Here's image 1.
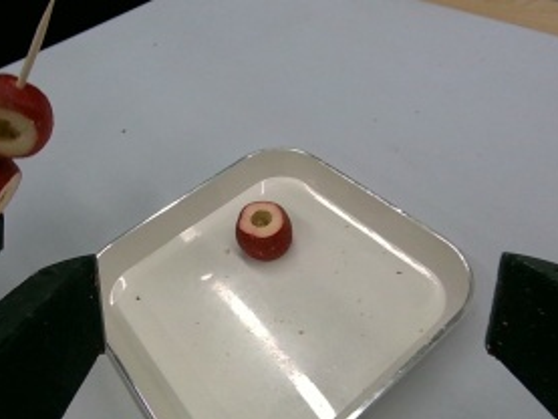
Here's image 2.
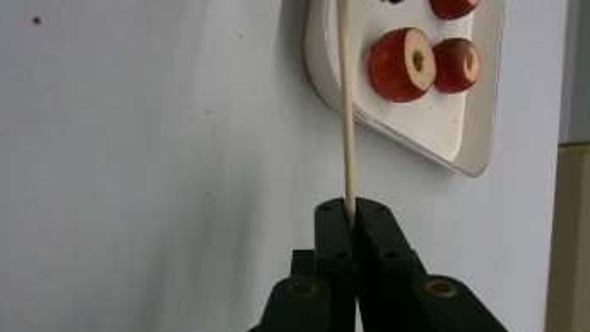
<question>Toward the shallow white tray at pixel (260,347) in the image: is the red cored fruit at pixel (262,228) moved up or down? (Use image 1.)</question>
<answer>down</answer>
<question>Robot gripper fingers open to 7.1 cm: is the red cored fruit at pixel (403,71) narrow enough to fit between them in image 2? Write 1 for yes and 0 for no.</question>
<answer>1</answer>
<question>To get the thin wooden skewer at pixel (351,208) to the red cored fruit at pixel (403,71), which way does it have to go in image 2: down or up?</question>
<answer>up</answer>
